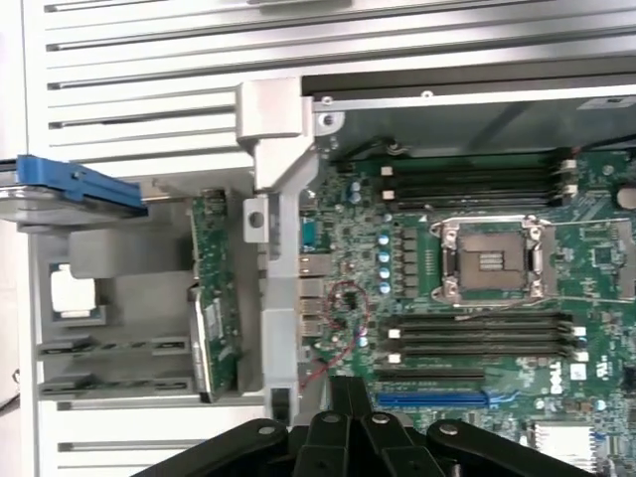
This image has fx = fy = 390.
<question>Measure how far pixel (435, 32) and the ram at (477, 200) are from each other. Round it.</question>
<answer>Approximately 16 centimetres.</answer>
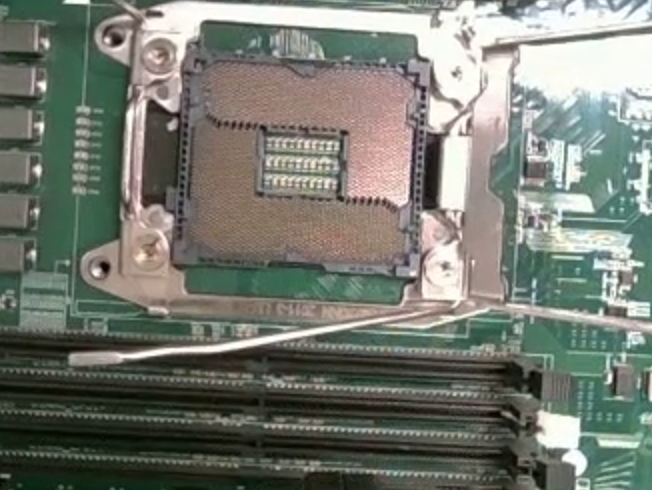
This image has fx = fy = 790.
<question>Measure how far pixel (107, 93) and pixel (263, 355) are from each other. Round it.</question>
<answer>Approximately 7 centimetres.</answer>
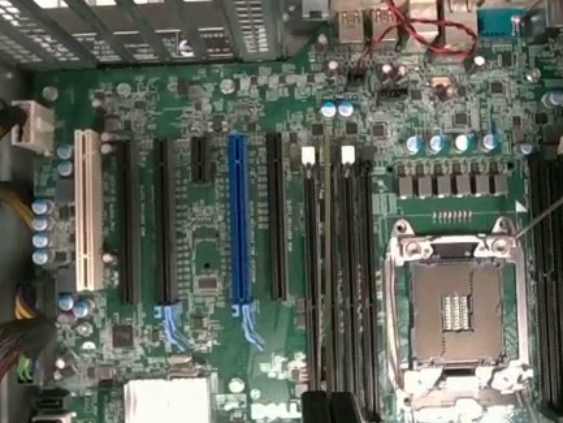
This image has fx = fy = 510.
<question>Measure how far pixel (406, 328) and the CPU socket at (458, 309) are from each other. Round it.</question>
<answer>Approximately 3 centimetres.</answer>
